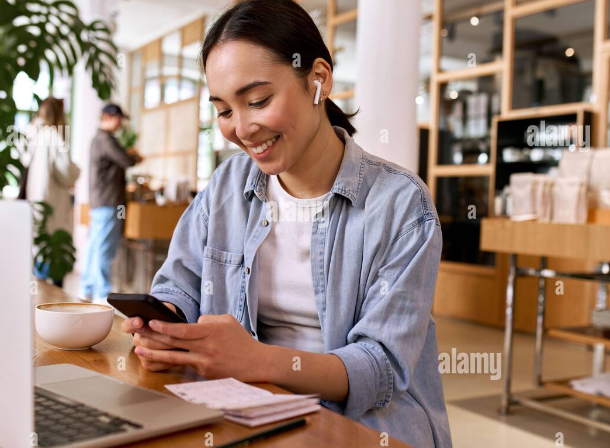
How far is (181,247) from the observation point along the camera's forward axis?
1378 millimetres

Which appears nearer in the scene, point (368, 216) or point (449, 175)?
point (368, 216)

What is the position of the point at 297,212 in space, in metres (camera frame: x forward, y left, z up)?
(1.31, 0.01, 0.02)

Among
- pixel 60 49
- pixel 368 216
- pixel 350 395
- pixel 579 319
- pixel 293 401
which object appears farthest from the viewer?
pixel 579 319

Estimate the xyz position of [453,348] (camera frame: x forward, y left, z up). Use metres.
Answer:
(4.84, -1.03, -0.87)

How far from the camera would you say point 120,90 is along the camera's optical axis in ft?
40.6

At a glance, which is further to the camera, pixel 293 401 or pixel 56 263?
pixel 56 263

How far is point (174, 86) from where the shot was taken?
10513 mm

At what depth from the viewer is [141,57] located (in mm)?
11819

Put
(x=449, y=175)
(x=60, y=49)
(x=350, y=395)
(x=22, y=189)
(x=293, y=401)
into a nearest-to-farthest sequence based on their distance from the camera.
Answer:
(x=293, y=401), (x=350, y=395), (x=60, y=49), (x=22, y=189), (x=449, y=175)

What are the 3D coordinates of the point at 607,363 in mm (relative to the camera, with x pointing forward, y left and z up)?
(4682, -2032, -937)

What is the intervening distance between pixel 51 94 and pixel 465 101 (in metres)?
3.72

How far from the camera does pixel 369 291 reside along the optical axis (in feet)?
3.80

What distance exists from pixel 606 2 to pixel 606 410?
9.92 ft

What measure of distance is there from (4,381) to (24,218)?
154 mm

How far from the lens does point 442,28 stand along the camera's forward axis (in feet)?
21.2

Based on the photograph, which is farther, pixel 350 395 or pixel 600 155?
pixel 600 155

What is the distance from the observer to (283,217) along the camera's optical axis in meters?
1.33

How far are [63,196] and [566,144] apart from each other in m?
3.69

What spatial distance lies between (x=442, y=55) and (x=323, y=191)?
547 cm

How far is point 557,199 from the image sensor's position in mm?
3424

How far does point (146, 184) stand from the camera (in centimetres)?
657

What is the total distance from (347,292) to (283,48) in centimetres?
43
